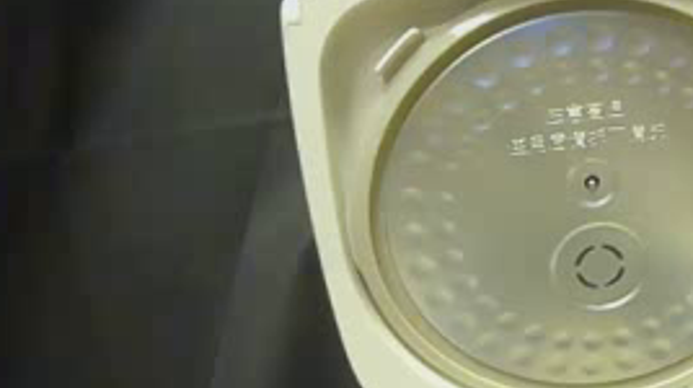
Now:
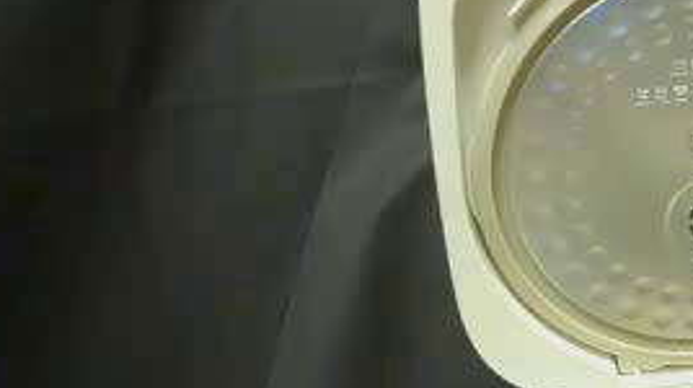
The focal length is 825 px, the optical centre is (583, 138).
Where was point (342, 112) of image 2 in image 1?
[263, 151]
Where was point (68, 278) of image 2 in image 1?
[1, 322]
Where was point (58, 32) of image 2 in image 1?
out of view
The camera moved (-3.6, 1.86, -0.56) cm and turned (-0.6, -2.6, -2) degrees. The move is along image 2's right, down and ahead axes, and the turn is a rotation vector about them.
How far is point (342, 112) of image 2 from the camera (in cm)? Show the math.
Match in image 1: (263, 151)
Lens distortion: too large to triangulate
Depth by eye ~ 71.4 cm
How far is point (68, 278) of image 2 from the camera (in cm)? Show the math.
Match in image 1: (1, 322)
Lens distortion: too large to triangulate
Depth by eye ~ 52.0 cm
